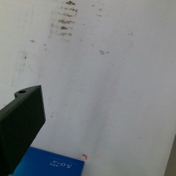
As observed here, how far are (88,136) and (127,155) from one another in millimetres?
77

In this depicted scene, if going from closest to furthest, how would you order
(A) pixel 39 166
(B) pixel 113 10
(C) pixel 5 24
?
(A) pixel 39 166 → (B) pixel 113 10 → (C) pixel 5 24

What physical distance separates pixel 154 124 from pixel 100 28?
192 mm

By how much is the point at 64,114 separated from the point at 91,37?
0.145 meters

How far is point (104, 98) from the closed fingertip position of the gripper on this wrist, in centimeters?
16.7

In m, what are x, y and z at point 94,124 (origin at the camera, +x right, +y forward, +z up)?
(0.012, 0.281, -0.064)

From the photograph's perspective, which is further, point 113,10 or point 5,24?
point 5,24

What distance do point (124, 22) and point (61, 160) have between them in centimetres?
26.0

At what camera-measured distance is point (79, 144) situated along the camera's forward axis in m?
0.285

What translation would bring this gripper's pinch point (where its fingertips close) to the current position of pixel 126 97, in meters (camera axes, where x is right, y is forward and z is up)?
(0.047, 0.161, -0.009)

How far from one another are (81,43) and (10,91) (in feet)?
0.505

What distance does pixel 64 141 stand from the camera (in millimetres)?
288

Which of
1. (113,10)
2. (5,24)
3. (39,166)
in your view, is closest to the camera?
(39,166)

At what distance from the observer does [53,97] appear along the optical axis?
28.9cm

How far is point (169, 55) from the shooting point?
26.3cm

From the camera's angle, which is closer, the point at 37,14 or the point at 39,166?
the point at 39,166

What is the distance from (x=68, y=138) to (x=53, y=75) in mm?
116

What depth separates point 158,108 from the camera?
0.875 feet

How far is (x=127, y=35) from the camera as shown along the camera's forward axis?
0.892ft

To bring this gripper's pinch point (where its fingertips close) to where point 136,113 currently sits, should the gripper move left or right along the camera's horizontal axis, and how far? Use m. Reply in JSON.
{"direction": "right", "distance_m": 0.065}

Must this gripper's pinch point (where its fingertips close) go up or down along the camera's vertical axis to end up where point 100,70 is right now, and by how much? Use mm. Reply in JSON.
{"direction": "up", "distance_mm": 38}

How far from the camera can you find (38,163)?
0.835 feet

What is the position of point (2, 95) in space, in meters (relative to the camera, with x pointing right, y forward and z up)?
(-0.152, 0.301, -0.014)

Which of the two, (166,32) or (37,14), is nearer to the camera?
(166,32)

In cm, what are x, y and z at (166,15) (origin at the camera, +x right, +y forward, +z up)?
(13.7, 26.3, 12.6)

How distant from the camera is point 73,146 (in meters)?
0.286

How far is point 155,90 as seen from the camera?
0.876 ft
